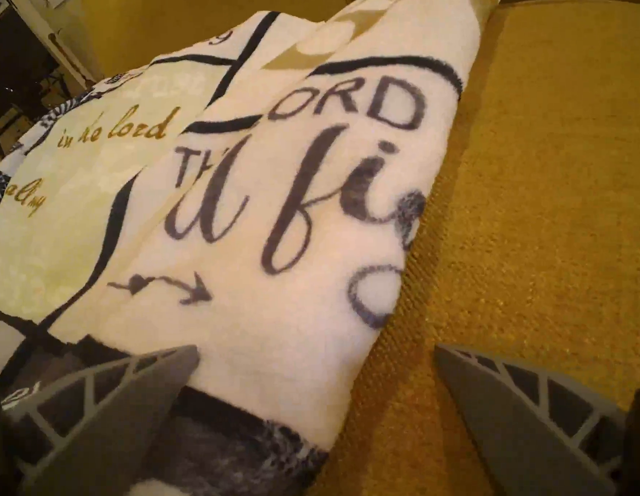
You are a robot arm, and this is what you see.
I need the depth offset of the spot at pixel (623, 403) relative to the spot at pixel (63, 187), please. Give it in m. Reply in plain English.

-0.226 metres.

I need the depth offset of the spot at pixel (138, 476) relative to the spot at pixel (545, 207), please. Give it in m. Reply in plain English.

-0.053 metres.

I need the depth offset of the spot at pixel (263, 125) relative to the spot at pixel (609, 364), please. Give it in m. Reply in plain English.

0.080 metres.

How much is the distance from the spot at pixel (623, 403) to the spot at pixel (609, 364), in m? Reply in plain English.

That's roughly 0.012 metres.

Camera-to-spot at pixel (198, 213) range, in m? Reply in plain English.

Roughly 0.160 metres.

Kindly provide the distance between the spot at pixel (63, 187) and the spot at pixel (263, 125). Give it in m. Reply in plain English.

Looks like 0.257 metres.

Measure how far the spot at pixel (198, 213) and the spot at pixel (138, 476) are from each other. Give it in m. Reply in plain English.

approx 0.111 metres

